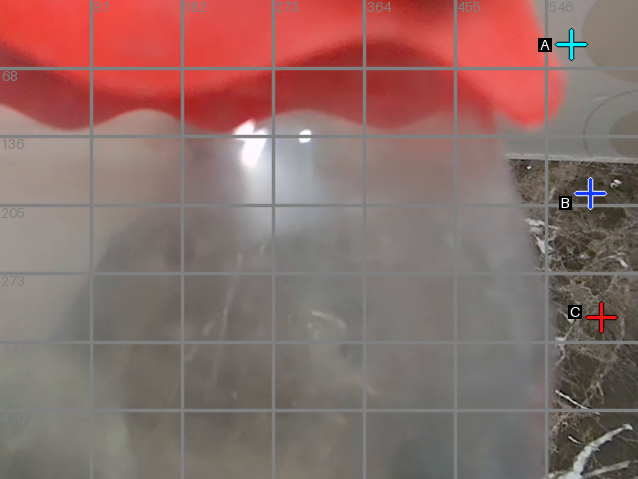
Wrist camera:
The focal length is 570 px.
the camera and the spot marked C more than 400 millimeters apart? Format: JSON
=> {"value": true}
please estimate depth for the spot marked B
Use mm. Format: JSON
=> {"value_mm": 608}
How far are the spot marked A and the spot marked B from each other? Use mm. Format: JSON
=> {"value_mm": 147}
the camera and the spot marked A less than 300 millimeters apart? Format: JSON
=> {"value": false}
